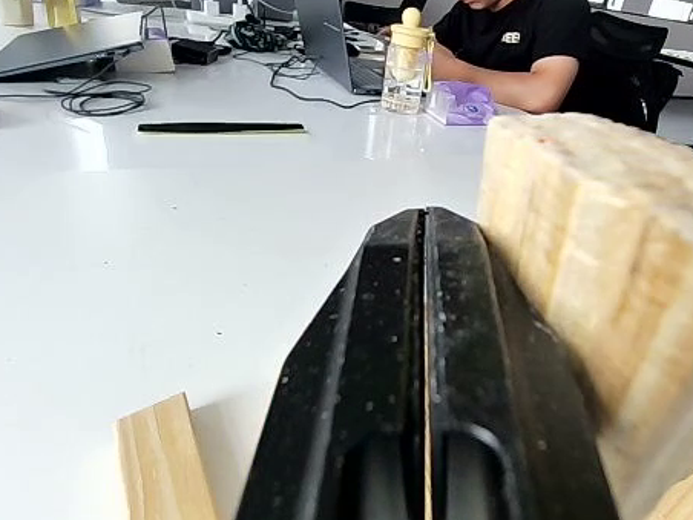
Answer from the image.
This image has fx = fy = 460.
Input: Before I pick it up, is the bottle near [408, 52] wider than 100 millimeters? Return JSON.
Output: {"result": false}
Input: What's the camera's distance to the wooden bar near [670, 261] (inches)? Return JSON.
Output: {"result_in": 2.3}
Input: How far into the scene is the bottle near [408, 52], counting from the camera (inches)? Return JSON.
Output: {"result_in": 33.2}
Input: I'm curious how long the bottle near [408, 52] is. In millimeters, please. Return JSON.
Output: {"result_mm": 184}
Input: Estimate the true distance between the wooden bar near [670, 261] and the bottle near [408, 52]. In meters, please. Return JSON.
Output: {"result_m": 0.826}
